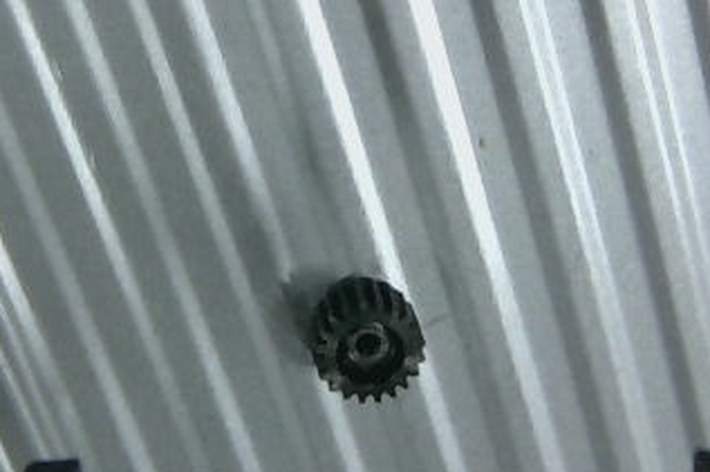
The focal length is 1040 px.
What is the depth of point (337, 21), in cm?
19.2
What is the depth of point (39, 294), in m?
0.199
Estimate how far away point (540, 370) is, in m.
0.214
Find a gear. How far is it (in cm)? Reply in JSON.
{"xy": [368, 341], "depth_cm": 20.0}
